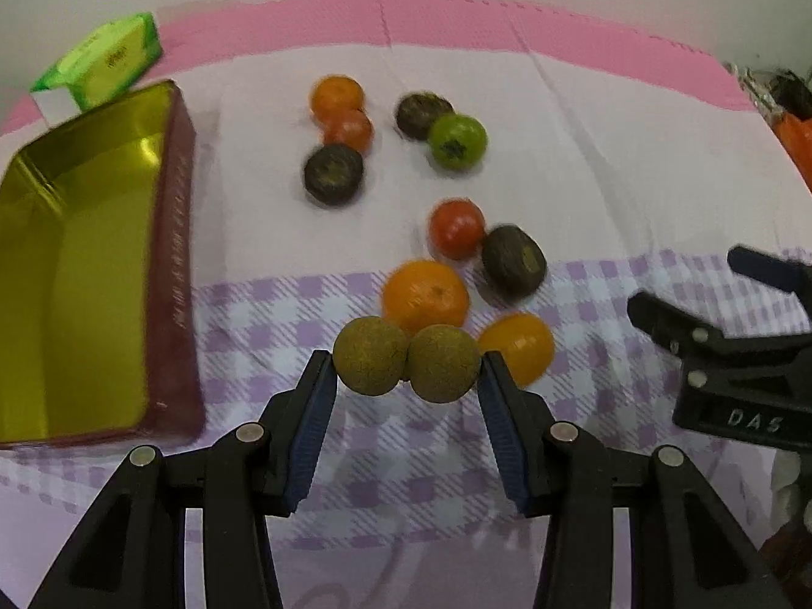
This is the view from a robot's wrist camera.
Q: Of the two, the green tomato @ x=457, y=141 and the yellow-orange fruit @ x=518, y=344, which is closest to the camera?
A: The yellow-orange fruit
Q: Which has the lower depth value, the red fruit @ x=348, y=129 or the red tomato @ x=457, y=228?
A: The red tomato
Q: From this vantage point, how far off is the dark fruit @ x=513, y=261, in centimeters? No need to be exact. Say it as you would aloud.
A: Eighteen centimetres
